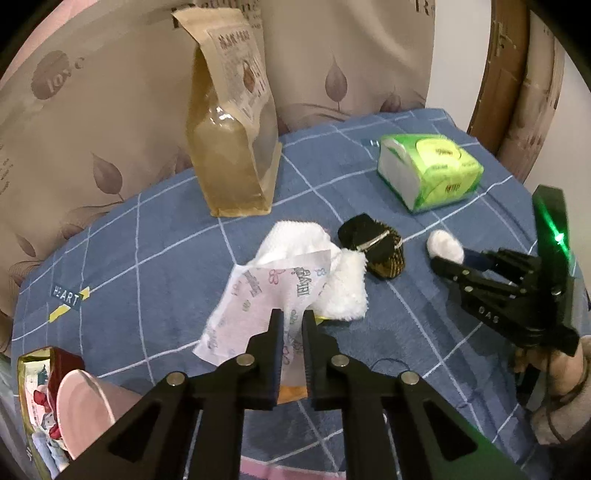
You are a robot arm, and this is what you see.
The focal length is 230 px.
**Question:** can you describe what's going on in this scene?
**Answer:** a dark two-fingered gripper is reaching over a table covered in a checked cloth, holding or hovering by a thin printed sheet and a fluffy white cloth. around them are a paper bag with a clear window, a plastic-wrapped pack, a dark bunched item and a pink cup. on the right, a hand is holding another black gripper device with a green light on it.

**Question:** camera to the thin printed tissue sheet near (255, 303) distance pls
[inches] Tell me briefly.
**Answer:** 5.8 inches.

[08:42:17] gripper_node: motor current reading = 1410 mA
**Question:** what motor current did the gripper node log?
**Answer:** it logged a motor current of 1410 mA.

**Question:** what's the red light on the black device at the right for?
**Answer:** the light on that device is actually green, and the photo doesn't show what it's for.

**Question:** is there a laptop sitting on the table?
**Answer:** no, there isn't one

